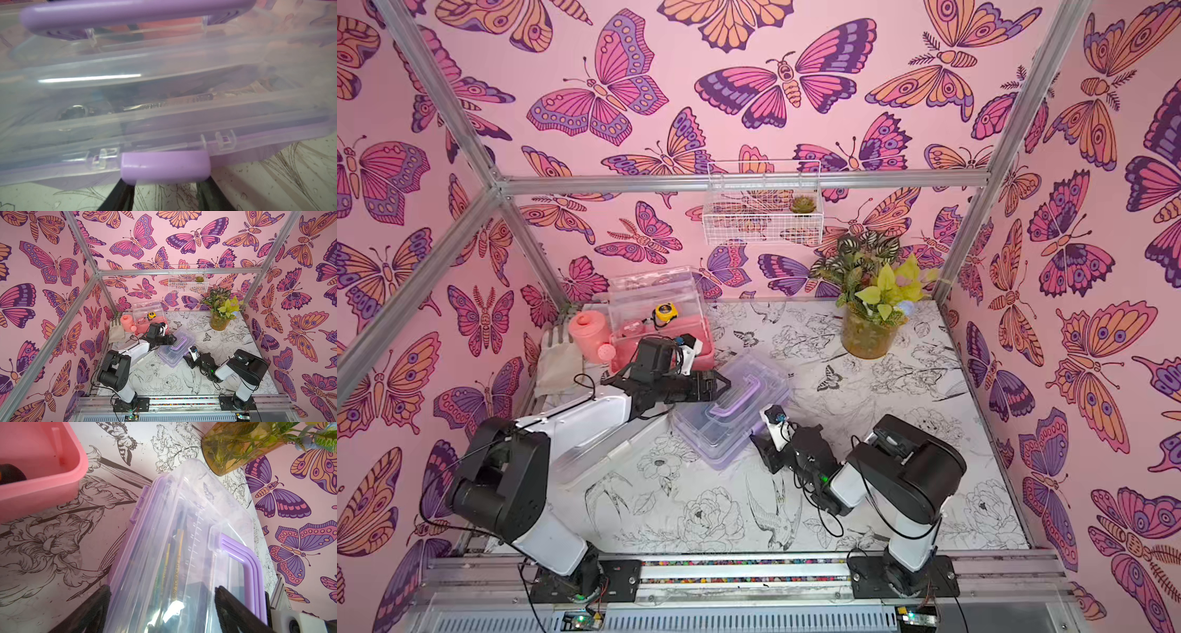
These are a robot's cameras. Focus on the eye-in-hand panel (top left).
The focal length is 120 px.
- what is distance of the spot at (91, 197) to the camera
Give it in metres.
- about 0.125 m
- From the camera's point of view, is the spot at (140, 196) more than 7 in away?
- no
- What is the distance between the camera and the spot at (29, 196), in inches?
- about 5.1 in
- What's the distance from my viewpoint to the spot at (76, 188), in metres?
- about 0.131 m
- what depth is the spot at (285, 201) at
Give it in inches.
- about 4.5 in
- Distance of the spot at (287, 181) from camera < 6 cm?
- no
